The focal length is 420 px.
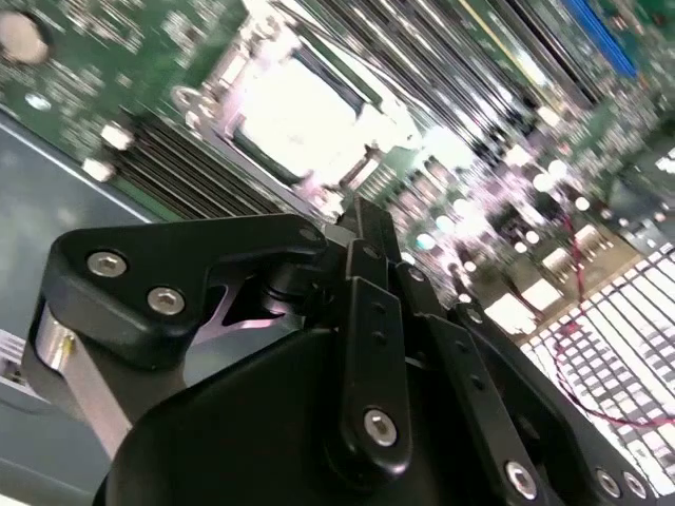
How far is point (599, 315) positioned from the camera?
20.2cm

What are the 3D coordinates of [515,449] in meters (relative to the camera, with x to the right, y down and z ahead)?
(0.031, 0.035, 0.072)

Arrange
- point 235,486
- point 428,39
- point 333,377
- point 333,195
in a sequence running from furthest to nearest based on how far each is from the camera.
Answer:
point 333,195, point 428,39, point 333,377, point 235,486

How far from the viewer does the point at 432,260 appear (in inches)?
9.58

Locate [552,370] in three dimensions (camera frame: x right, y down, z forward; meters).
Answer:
(0.108, 0.061, 0.208)

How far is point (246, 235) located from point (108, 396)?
0.05m

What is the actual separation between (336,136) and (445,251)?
0.303 feet

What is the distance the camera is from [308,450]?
0.06 meters

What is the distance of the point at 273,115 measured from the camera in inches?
7.67

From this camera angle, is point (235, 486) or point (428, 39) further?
point (428, 39)

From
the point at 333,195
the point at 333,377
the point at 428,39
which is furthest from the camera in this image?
the point at 333,195

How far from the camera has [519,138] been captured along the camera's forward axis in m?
0.20

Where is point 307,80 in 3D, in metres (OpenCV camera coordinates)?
(-0.013, -0.076, 0.187)

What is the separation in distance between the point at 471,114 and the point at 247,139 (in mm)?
109

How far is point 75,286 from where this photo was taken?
0.225 feet

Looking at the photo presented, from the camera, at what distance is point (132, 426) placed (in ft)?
0.21

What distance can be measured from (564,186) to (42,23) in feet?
0.86

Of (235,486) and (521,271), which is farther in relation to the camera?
(521,271)

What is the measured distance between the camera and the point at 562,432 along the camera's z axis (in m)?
0.09

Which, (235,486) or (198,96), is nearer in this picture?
(235,486)

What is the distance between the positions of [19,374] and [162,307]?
9.7 cm

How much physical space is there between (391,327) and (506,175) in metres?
0.16

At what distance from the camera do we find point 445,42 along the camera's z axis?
184mm
